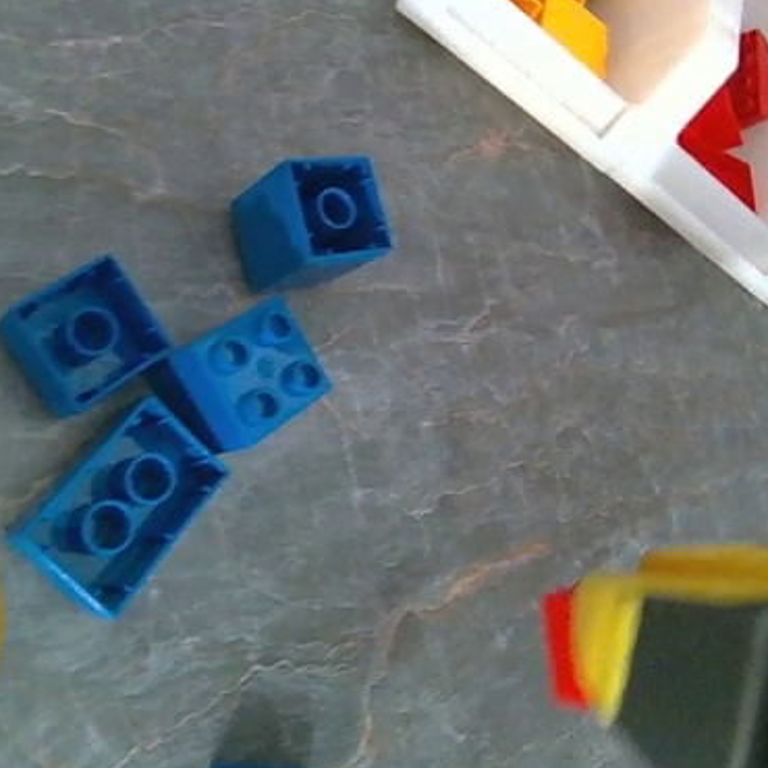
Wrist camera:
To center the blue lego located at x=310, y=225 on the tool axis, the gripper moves 2.5 cm to the left and 2.1 cm down.
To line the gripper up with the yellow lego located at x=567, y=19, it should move 7.6 cm to the right and 1.9 cm up.
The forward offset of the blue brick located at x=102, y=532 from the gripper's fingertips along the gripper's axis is 8.9 cm.
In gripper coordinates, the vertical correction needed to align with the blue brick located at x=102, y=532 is 7.7 cm down.
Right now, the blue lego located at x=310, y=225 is 16.5 cm from the gripper tips.
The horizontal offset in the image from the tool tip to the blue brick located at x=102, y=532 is 7.4 cm to the left.
